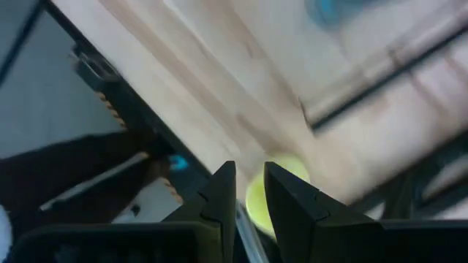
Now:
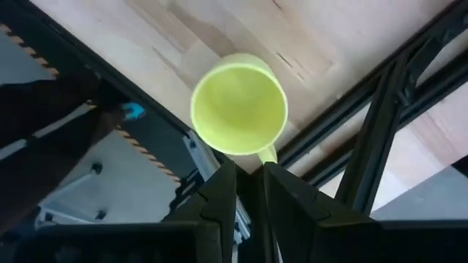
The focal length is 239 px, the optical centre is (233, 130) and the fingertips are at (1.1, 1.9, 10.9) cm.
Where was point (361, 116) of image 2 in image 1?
[381, 210]
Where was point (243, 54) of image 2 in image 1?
[286, 153]
